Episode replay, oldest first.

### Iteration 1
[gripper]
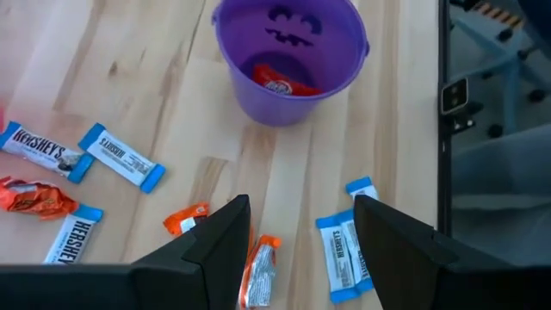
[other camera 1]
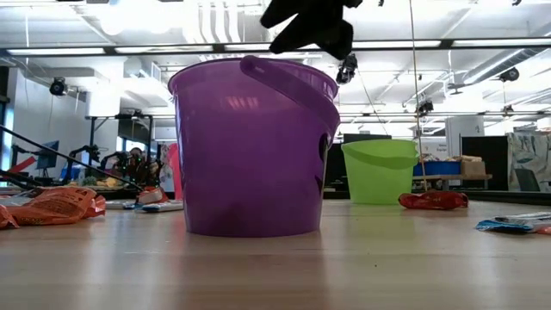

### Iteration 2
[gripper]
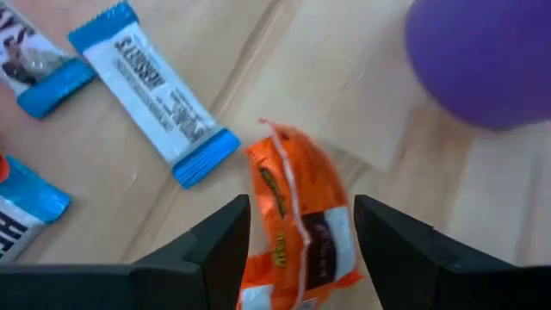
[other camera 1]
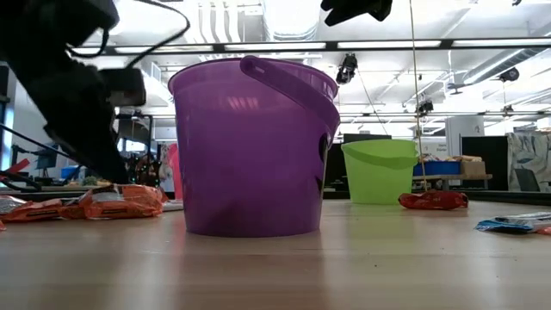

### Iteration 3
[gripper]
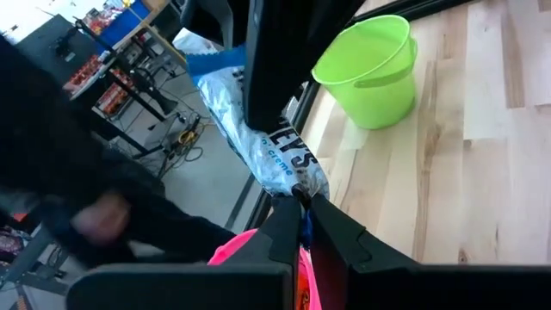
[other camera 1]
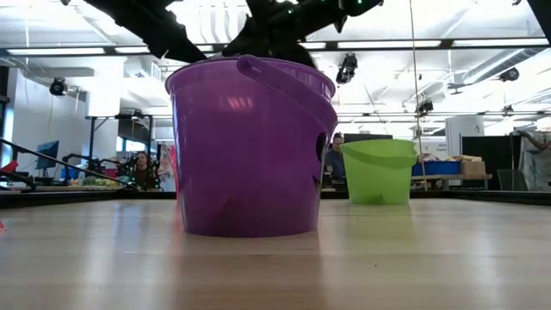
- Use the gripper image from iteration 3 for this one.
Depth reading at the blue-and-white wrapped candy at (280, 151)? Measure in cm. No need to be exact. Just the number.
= 12
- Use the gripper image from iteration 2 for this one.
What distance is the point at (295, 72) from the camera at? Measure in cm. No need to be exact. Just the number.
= 16
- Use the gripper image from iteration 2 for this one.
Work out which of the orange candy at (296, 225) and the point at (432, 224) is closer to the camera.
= orange candy at (296, 225)
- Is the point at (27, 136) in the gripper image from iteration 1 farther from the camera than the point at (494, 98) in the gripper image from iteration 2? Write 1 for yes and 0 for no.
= 1
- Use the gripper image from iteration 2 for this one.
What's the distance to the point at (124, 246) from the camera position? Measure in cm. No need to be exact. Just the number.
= 12
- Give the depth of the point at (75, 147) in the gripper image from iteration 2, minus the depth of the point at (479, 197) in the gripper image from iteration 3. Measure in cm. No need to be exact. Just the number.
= -17
